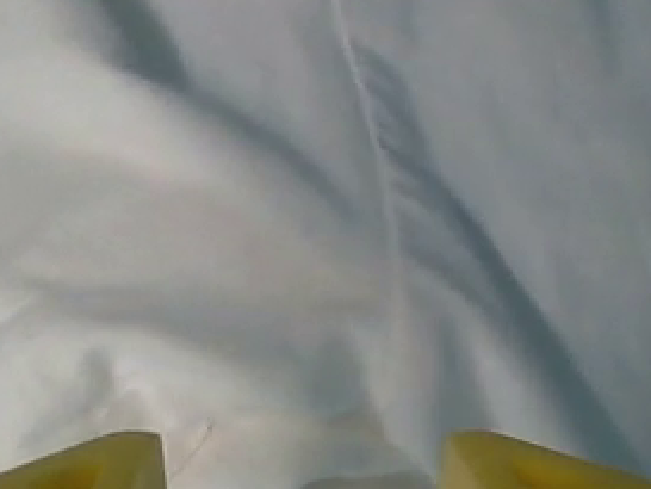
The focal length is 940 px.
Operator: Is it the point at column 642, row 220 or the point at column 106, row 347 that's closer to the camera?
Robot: The point at column 106, row 347
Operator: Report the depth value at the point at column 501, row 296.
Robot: Approximately 7.3 inches
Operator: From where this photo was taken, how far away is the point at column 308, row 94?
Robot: Approximately 7.9 inches
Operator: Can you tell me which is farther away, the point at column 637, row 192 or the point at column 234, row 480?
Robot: The point at column 637, row 192
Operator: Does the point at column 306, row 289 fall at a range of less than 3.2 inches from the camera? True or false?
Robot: False
